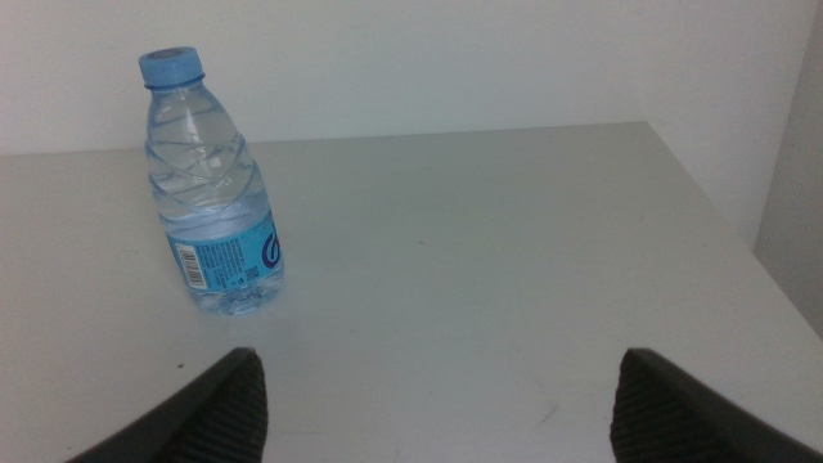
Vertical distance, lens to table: 23.0 centimetres
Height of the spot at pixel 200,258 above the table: 4.9 centimetres
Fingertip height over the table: 14.2 centimetres
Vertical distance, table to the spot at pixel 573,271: 0.0 centimetres
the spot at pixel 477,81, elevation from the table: 6.2 centimetres
